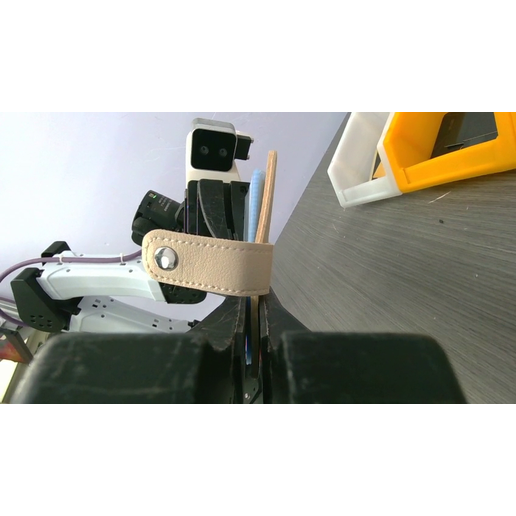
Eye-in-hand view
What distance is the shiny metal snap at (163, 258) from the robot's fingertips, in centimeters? The gap is 6.6 centimetres.
